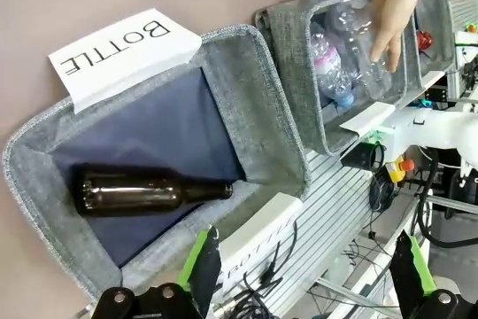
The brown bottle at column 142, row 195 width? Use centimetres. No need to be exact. 5 cm
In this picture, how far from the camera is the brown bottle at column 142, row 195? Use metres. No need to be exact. 0.31 m
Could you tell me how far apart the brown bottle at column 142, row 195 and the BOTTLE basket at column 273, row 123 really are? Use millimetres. 174 mm
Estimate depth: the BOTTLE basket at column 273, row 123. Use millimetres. 387 mm
